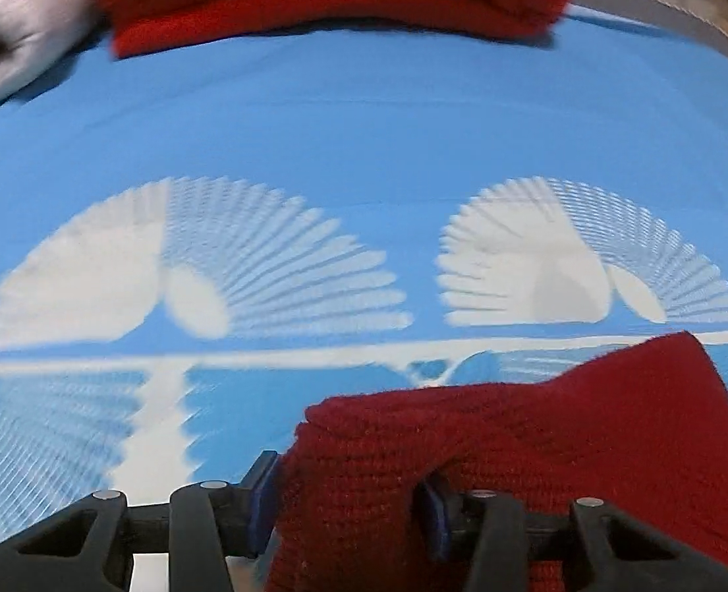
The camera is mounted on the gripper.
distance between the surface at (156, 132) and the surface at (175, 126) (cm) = 1.8
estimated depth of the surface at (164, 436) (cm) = 23.3
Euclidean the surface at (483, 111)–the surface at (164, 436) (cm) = 39.8
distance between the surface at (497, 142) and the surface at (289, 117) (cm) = 18.4
